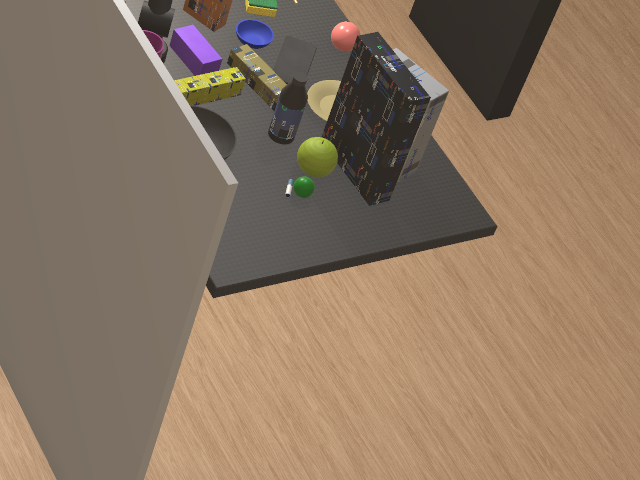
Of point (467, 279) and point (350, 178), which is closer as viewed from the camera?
point (350, 178)

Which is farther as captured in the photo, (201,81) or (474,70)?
(474,70)

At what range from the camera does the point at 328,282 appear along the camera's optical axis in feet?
16.029

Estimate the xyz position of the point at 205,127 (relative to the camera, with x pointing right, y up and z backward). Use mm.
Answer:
(-231, 227, -3745)

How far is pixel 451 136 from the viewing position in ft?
17.808

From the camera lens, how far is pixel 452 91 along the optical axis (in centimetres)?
557.4

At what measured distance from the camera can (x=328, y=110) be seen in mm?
3895

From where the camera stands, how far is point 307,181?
3670 mm

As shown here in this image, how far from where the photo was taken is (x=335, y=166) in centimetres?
373.3

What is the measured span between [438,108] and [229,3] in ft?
1.829

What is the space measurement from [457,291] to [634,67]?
1.303m

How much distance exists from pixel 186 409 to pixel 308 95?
964 millimetres

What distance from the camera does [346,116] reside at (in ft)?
12.226

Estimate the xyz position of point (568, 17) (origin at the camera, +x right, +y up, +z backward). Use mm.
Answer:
(804, 720, -5992)

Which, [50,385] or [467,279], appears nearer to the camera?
[50,385]

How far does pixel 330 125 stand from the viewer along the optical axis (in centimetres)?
378.3

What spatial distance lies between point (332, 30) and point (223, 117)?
426 millimetres
